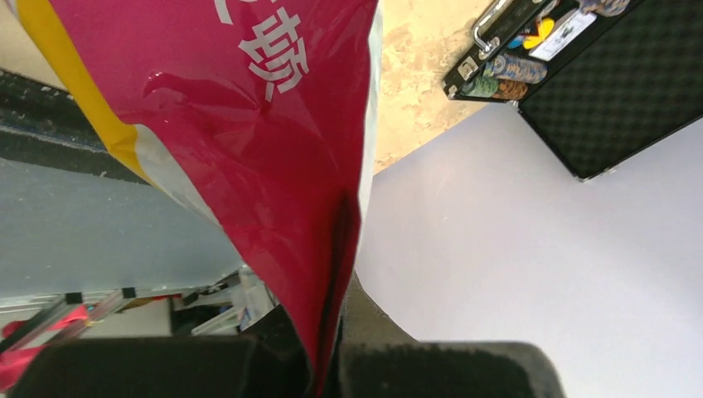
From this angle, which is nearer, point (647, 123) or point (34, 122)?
point (34, 122)

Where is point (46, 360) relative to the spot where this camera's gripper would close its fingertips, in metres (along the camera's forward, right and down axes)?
(-0.117, -0.020, -0.010)

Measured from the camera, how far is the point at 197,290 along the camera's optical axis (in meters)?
1.067

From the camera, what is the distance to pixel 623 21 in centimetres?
57.1

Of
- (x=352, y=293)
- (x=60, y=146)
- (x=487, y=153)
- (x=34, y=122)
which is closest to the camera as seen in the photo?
(x=352, y=293)

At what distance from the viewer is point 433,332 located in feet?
2.583

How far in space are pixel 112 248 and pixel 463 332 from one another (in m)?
0.704

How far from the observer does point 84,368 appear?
3.1 centimetres

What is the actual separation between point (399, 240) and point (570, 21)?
52.9 centimetres

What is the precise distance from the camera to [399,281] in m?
0.834

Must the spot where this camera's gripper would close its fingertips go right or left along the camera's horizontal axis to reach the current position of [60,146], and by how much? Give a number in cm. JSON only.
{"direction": "left", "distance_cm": 31.3}

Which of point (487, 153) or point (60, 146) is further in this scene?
point (487, 153)

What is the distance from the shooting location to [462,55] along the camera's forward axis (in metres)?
0.557

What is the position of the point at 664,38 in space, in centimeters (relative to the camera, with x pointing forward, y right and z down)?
(54.4, 47.4, -25.2)

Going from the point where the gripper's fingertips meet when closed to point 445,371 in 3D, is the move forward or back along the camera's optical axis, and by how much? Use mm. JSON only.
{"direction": "back", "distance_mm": 117}

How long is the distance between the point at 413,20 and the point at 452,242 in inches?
19.34

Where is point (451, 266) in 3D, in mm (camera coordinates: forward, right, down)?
(786, 208, 142)

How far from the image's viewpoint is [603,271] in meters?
0.668

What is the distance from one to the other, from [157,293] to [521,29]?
3.317ft

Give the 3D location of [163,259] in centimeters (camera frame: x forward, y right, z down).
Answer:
(76.5, -41.8, 12.5)

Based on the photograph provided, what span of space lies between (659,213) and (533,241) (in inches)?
8.52

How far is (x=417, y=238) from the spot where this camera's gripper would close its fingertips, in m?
0.697

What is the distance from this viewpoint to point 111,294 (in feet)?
2.640

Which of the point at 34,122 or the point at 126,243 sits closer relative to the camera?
the point at 34,122

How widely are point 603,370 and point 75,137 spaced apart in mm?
893

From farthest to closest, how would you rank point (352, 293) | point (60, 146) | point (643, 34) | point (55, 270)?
point (55, 270) > point (643, 34) > point (60, 146) > point (352, 293)

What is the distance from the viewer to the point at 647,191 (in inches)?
25.67
